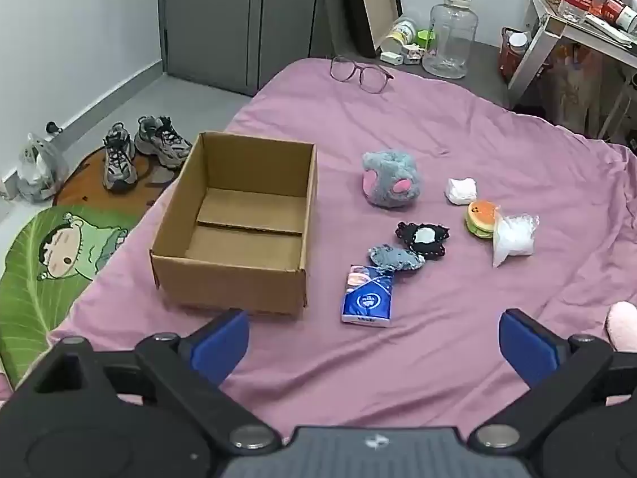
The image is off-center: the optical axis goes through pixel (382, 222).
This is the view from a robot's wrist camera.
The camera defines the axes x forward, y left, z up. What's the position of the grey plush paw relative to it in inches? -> (22.0, -0.8, 1.8)
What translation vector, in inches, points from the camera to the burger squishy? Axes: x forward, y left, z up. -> (21.8, -5.6, -0.3)
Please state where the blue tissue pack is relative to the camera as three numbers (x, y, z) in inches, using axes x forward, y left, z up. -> (18.2, 0.3, -3.6)
